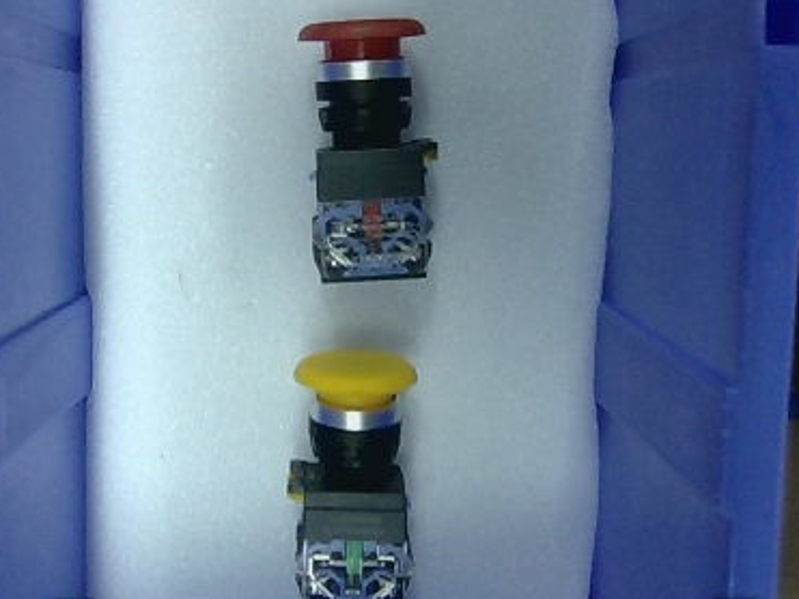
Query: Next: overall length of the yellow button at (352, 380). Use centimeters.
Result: 3.8 centimeters
